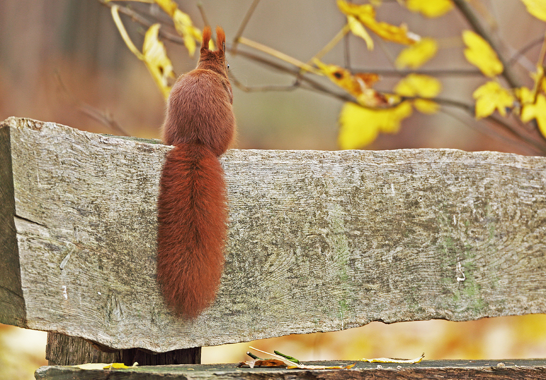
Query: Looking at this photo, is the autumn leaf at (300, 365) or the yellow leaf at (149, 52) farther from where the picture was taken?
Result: The yellow leaf is deeper.
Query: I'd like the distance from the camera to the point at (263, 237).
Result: About 0.810m from the camera.
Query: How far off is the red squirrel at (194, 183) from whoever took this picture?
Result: Around 0.765m.
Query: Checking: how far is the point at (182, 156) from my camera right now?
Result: Looks like 0.777m.
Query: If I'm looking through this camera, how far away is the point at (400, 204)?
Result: That's 0.856m.
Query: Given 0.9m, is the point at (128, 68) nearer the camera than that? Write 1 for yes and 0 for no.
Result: 0
